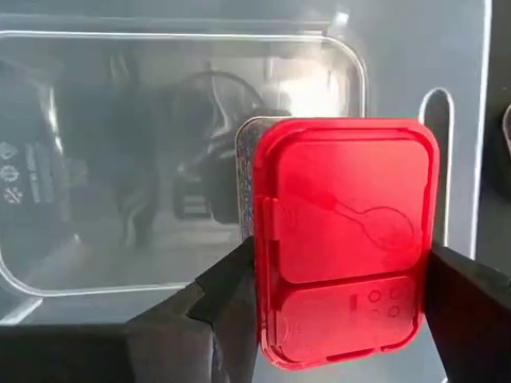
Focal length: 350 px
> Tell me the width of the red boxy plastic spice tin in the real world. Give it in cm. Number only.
4.5
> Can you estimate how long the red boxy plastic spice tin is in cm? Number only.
6.4
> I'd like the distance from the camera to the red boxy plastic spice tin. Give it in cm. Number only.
8.2
